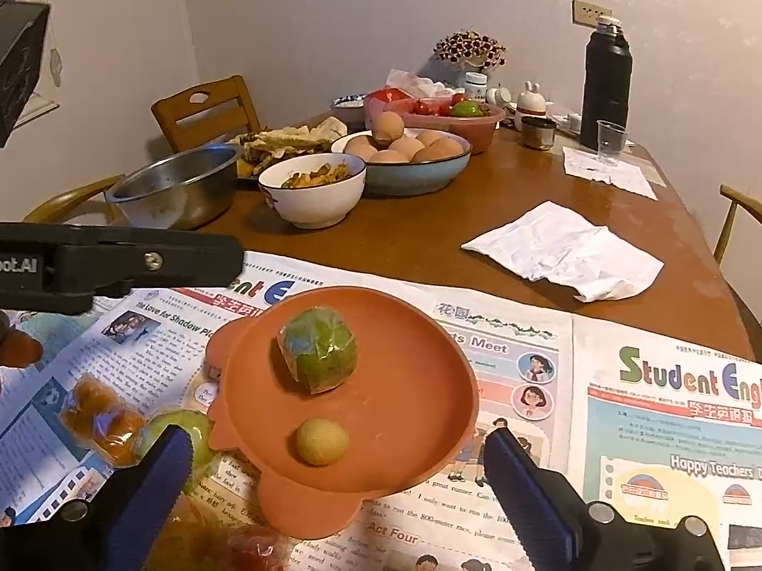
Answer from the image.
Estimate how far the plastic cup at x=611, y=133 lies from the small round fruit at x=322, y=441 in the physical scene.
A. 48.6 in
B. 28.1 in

B

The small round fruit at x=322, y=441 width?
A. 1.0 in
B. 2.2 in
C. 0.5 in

A

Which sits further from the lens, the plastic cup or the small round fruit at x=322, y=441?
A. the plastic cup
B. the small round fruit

A

